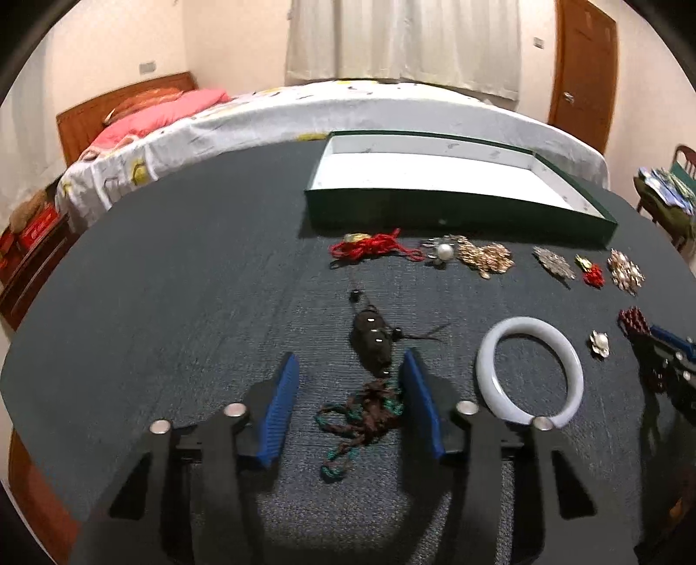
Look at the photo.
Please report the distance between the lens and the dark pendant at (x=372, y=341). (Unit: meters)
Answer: 0.125 m
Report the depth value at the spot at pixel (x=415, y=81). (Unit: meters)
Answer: 1.365 m
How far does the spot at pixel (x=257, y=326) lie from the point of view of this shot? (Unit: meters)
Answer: 0.146 m
